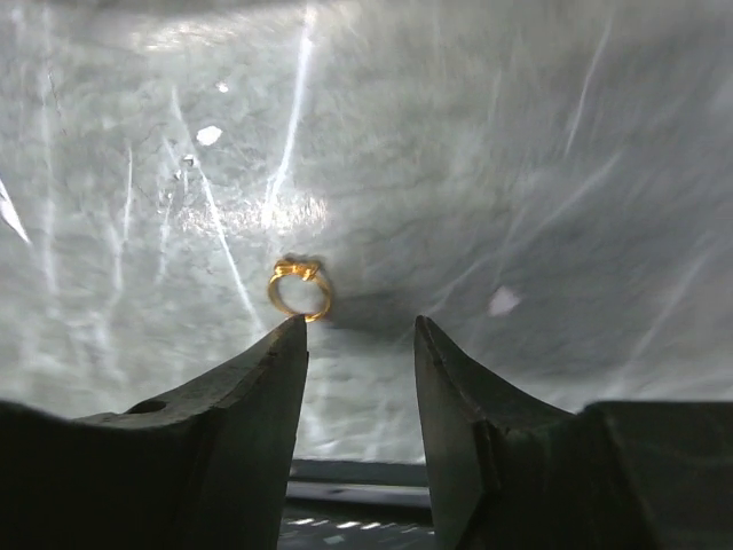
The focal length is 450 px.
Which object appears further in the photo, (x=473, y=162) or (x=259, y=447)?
(x=473, y=162)

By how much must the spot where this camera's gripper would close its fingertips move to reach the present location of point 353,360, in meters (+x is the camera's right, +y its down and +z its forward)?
(-0.003, 0.014, 0.016)

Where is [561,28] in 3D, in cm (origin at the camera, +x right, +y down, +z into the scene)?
(4.7, -6.1, 11.2)

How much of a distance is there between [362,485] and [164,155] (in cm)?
15.3

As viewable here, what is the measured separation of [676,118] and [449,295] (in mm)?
79

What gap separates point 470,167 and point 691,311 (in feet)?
0.268

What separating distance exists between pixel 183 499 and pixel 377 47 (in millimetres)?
113

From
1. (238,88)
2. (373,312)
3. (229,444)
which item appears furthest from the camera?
(373,312)

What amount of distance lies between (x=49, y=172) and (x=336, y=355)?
118 mm

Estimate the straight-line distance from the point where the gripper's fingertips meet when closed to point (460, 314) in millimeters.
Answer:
34

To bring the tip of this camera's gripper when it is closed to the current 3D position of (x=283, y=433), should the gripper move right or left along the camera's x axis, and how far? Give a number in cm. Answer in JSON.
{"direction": "left", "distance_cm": 1.8}

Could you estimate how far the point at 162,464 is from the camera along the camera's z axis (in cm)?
5.2

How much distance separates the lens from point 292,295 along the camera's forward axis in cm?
15.8

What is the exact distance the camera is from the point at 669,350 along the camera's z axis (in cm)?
14.3

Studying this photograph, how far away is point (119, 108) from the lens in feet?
0.458

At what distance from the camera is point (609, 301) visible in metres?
0.140

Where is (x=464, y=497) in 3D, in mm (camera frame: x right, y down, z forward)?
(13, 34, 67)

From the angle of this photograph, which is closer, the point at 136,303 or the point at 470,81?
the point at 470,81

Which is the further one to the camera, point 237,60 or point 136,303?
point 136,303

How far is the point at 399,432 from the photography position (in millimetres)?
177

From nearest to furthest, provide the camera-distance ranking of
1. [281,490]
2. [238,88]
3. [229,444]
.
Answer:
[229,444], [281,490], [238,88]

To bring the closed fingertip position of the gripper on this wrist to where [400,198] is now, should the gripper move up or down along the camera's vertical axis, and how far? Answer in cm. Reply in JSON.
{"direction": "up", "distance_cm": 4.1}

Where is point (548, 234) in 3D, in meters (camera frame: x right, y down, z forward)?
(0.052, -0.011, 0.134)

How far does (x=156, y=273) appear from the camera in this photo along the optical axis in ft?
0.537

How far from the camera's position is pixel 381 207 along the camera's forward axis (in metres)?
0.139

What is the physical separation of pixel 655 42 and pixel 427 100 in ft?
0.189

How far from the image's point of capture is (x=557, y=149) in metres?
0.124
